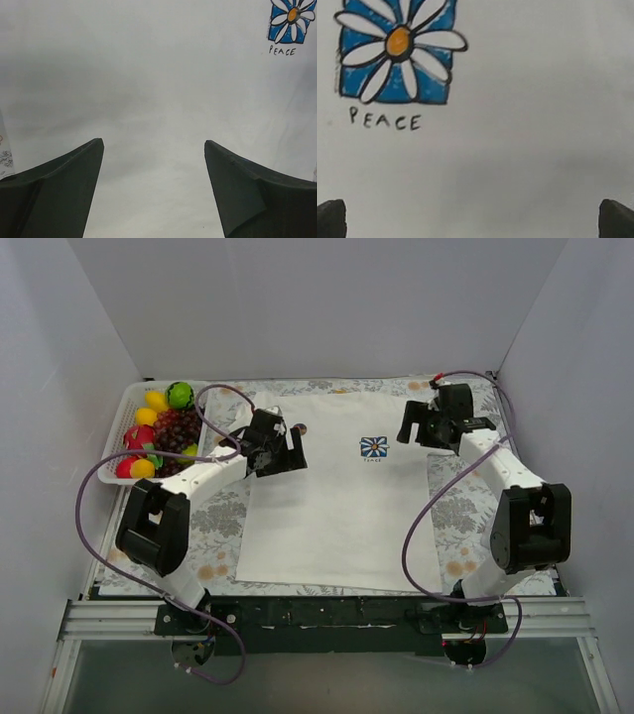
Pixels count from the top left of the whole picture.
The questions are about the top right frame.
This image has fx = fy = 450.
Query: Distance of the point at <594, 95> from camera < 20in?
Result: Yes.
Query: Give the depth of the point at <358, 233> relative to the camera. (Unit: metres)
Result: Approx. 0.288m.
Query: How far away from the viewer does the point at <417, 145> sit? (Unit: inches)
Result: Approx. 10.8in.
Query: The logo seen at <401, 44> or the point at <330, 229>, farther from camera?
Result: The logo seen at <401, 44>.
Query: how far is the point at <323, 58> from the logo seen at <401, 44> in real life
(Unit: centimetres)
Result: Approx. 5.4cm.
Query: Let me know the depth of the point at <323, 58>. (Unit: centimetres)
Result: Approx. 28.7cm.
